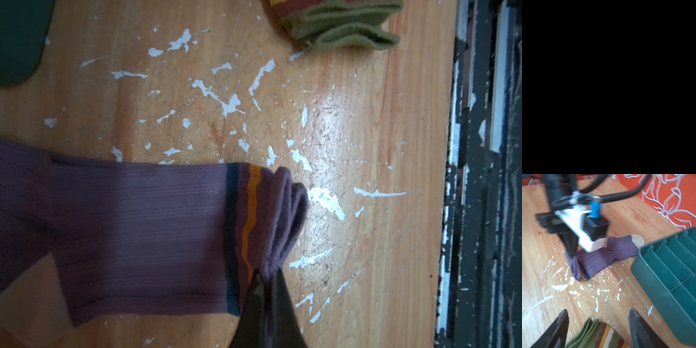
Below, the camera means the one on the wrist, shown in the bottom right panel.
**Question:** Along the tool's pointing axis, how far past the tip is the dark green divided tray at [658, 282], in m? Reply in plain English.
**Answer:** For the fingertips to be even with the dark green divided tray at [658, 282], the arm must advance 0.110 m.

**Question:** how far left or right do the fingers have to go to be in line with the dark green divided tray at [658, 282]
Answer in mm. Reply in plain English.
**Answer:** The side offset from the fingertips to the dark green divided tray at [658, 282] works out to 137 mm to the right.

